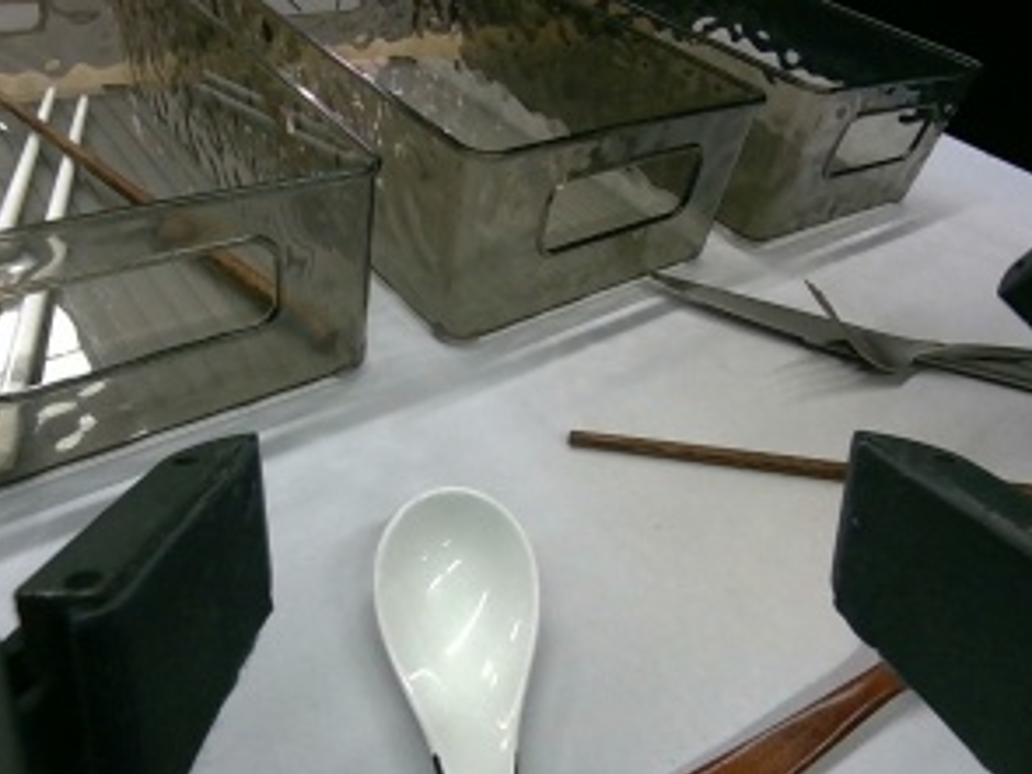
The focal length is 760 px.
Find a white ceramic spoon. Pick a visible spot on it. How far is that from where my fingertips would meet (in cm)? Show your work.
Where the fingertips would meet: at (556, 470), depth ~ 11.4 cm
White ceramic spoon: at (460, 614), depth ~ 19.0 cm
Forward = object depth - fingertip depth = 19.0 - 11.4 = 7.6 cm
Right of the fingertips ~ -1.8 cm
Down from the fingertips ~ 4.1 cm
Total distance = sqrt(forward**2 + right**2 + down**2) = sqrt(7.6**2 + (-1.8)**2 + 4.1**2) = 8.8 cm
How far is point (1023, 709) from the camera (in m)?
0.07
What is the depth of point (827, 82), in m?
0.46
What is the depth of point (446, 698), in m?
0.17
